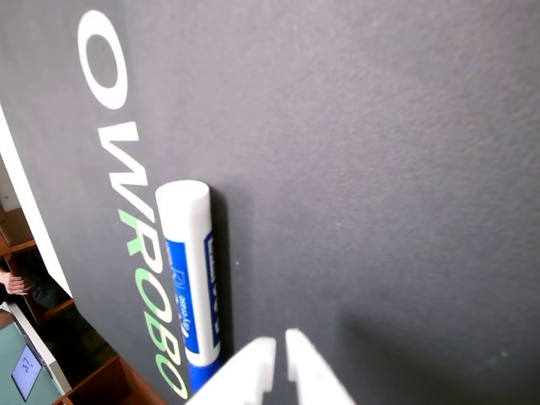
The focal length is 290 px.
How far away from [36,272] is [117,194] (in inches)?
46.53

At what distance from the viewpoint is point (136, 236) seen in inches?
6.48

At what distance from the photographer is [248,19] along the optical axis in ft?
0.243

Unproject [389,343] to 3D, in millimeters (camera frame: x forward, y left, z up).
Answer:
(85, -35, -40)

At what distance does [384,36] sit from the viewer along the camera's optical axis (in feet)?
0.190

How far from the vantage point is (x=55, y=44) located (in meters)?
0.140

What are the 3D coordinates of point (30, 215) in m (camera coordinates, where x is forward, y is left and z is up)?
(0.305, 0.248, -0.009)

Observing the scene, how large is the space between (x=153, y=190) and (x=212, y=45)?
0.073m

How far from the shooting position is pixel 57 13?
128 mm

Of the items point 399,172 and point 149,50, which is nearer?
point 399,172

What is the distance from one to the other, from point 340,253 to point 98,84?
125 mm

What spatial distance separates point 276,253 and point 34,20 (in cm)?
17.1

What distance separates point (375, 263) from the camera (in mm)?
78

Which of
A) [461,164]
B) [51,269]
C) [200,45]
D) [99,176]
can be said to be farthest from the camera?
[51,269]

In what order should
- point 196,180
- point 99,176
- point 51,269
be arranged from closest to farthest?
1. point 196,180
2. point 99,176
3. point 51,269

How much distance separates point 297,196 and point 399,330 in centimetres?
4.6

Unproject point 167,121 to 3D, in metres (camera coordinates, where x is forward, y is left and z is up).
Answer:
(0.109, 0.037, 0.031)

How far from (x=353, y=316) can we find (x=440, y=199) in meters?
0.045

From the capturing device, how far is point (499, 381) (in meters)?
0.069

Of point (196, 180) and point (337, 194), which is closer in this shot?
point (337, 194)

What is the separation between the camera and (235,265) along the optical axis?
0.384ft

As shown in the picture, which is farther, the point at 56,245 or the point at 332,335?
the point at 56,245

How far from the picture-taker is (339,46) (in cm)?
6.4
